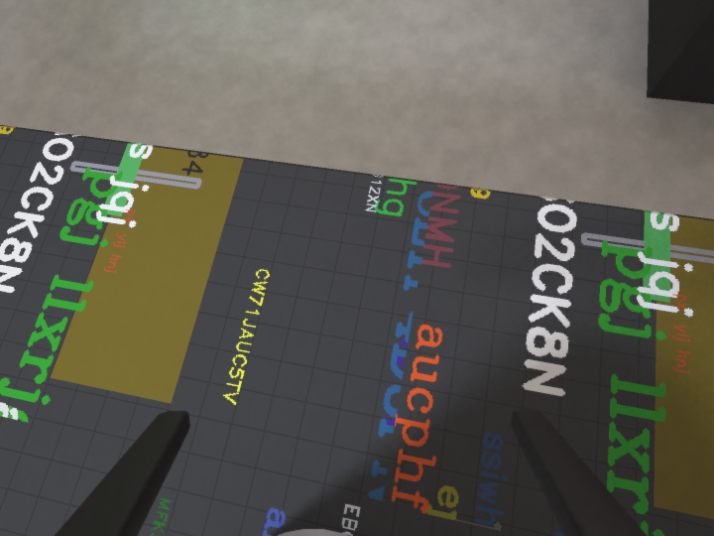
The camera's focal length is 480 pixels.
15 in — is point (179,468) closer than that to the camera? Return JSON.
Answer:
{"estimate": true}
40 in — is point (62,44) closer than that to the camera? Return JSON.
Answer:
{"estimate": false}
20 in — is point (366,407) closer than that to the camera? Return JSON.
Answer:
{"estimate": true}
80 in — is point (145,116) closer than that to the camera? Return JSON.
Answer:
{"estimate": true}
